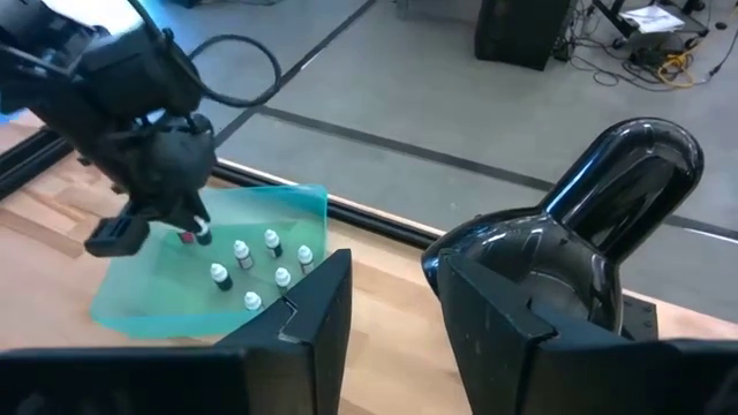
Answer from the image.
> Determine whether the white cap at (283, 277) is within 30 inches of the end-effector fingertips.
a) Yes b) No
a) Yes
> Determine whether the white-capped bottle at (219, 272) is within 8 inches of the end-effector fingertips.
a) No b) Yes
a) No
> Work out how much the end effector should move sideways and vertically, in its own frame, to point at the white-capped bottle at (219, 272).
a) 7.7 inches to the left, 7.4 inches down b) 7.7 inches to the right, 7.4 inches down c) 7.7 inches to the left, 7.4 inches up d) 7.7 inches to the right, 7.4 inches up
a) 7.7 inches to the left, 7.4 inches down
